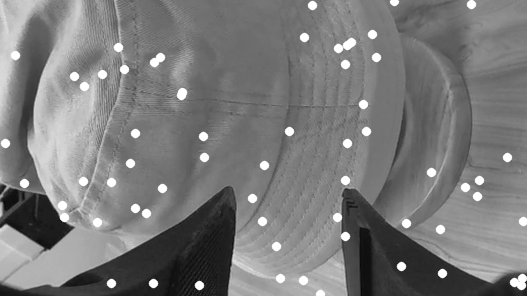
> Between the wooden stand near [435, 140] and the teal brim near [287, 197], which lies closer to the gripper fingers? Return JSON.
{"value": "teal brim"}
